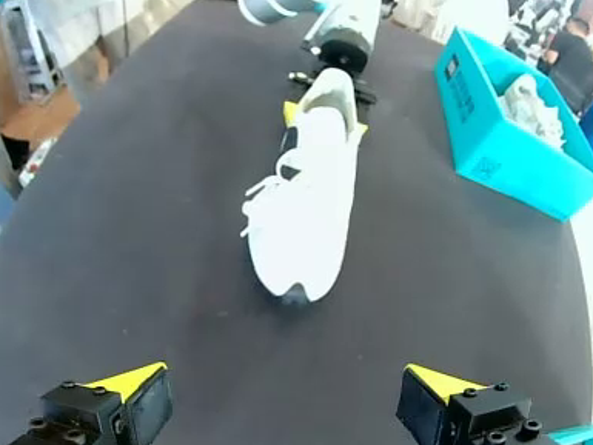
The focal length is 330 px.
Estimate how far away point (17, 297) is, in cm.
29.3
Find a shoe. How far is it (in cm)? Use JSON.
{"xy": [298, 211], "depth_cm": 30.8}
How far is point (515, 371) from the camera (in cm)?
34.2
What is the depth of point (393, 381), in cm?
32.3
